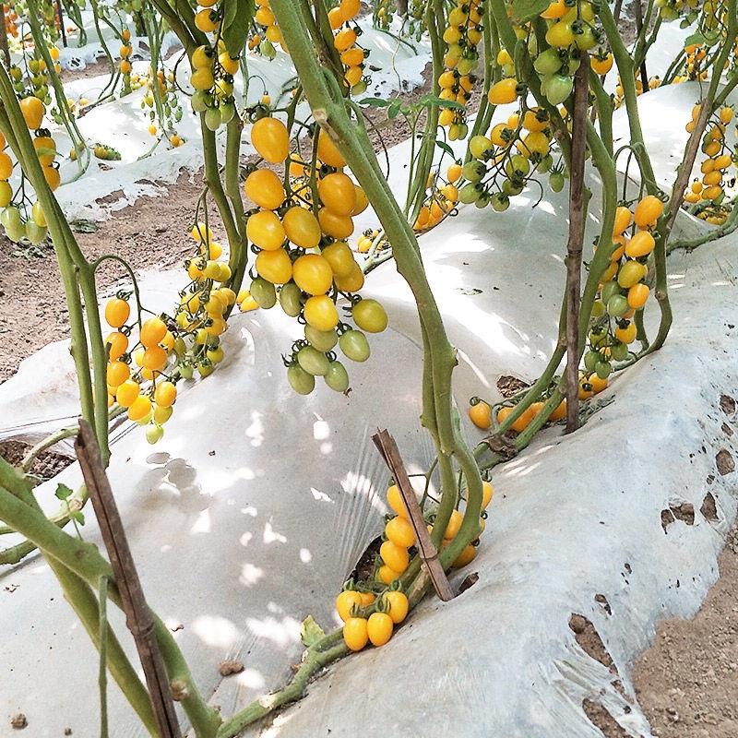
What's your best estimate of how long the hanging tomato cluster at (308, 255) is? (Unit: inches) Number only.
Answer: 10.6
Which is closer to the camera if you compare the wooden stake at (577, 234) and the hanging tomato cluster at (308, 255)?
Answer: hanging tomato cluster
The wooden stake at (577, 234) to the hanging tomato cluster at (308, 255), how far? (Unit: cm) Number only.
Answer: 53.1
